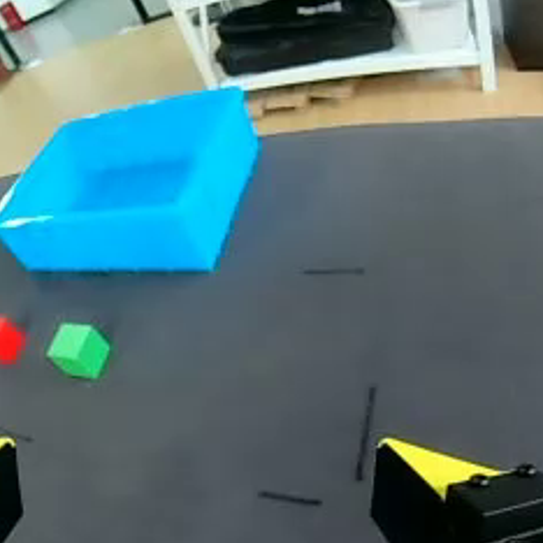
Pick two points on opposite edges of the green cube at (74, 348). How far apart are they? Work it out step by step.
True span ≈ 4.5 cm
Opposite edges: (54, 338), (106, 364)
Apparent span = √((106 − 54)² + (364 − 338)²) = 58 px
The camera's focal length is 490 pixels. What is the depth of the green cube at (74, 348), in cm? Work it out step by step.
Depth = focal length × true span / apparent span = 490 × 4.5 / 58 = 38.0 cm
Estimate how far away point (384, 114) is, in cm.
165.2
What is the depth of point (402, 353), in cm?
28.3
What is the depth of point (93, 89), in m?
2.810
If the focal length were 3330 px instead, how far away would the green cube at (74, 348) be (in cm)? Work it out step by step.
Depth = focal length × true span / apparent span = 3330 × 4.5 / 58 = 258.4 cm
